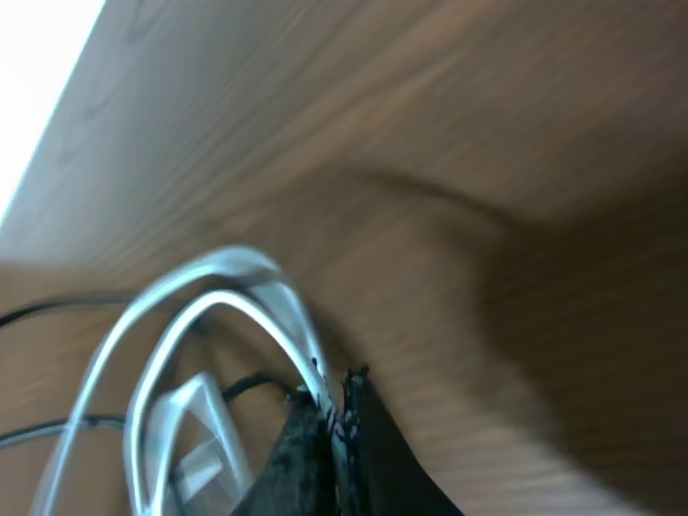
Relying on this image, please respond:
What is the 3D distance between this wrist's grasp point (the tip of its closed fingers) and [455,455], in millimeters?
58

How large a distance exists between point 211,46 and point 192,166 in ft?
0.25

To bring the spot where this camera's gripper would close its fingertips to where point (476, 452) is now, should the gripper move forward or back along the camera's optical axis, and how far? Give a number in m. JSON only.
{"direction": "forward", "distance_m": 0.035}

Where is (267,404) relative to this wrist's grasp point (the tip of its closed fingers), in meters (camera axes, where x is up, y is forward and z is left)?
(-0.028, 0.102, 0.028)

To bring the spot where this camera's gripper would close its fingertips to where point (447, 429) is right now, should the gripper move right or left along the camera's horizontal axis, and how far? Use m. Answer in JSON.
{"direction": "right", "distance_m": 0.035}

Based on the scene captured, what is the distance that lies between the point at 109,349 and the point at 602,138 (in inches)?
13.02

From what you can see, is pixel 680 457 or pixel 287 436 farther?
pixel 680 457

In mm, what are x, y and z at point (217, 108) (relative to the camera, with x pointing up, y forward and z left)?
(86, 263, 73)

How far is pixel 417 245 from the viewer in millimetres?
153

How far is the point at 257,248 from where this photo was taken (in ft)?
0.71

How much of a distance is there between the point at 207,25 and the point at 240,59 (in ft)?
0.19

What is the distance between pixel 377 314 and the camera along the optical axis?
0.528 ft

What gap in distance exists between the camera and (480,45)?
14.6 centimetres

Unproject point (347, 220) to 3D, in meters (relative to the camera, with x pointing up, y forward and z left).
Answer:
(0.014, 0.178, -0.001)

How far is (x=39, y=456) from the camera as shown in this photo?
418 mm

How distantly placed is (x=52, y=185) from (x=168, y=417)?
396 mm

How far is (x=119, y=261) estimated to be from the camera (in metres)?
0.34

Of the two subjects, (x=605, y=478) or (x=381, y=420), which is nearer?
(x=381, y=420)

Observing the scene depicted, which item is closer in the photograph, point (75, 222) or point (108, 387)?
point (108, 387)

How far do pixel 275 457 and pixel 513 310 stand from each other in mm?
82

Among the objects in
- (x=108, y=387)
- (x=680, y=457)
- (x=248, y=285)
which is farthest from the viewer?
(x=108, y=387)

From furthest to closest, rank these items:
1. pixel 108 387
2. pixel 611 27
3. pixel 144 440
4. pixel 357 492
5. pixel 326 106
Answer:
pixel 108 387 → pixel 144 440 → pixel 326 106 → pixel 611 27 → pixel 357 492

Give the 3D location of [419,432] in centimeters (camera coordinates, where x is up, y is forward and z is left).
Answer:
(-5.3, 14.4, -2.3)

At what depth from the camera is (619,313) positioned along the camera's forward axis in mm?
111

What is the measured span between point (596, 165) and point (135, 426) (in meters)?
0.28

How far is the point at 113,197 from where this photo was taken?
0.36m

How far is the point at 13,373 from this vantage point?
53.4cm
